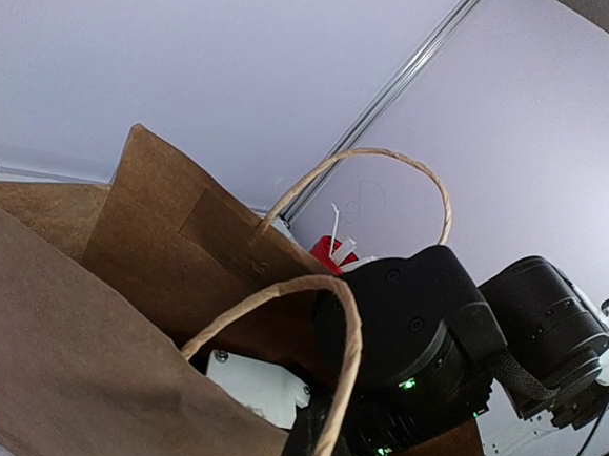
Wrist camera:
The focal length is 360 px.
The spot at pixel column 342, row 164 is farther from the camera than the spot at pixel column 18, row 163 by 19 inches.
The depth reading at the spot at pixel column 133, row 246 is 7 inches.
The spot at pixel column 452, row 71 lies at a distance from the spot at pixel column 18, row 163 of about 38 inches.
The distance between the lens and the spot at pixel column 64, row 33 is 15 inches.
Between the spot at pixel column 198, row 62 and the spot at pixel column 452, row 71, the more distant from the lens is the spot at pixel column 452, row 71.
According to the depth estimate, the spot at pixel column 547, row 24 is 25 inches from the camera.
